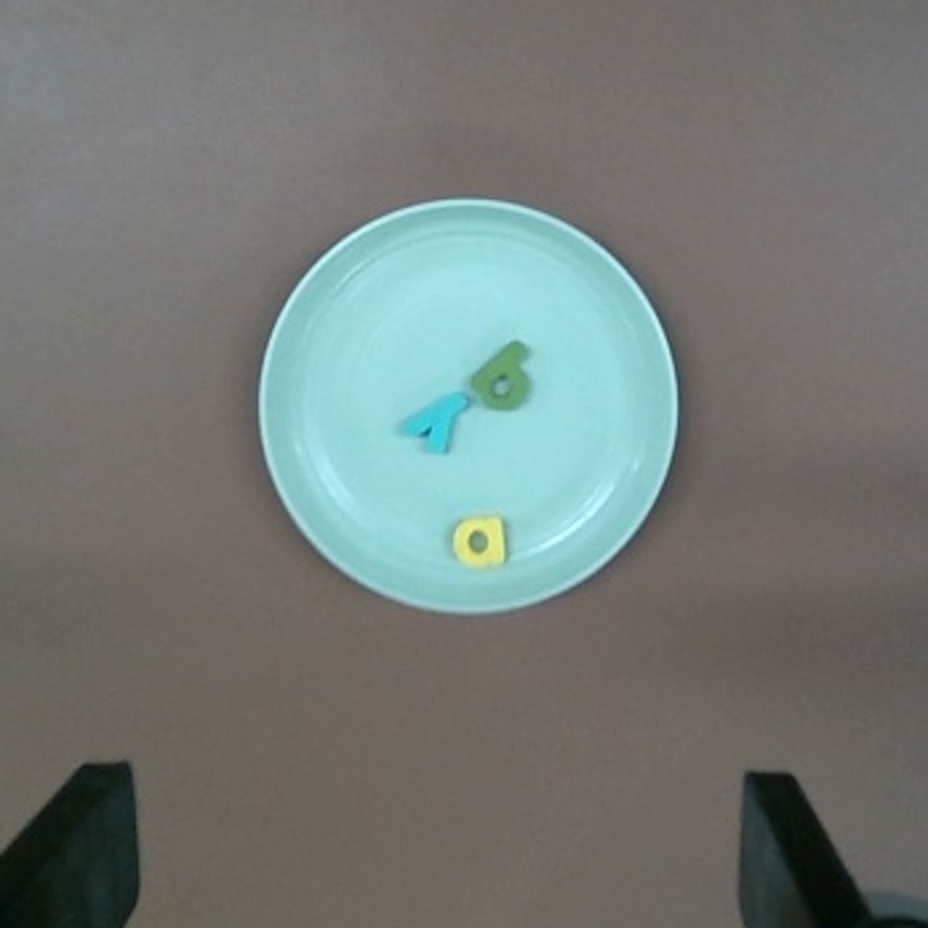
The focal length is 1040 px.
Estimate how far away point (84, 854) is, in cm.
13.2
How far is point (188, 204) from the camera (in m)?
0.500
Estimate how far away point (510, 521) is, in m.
0.520
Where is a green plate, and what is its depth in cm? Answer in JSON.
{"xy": [446, 281], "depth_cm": 49.8}
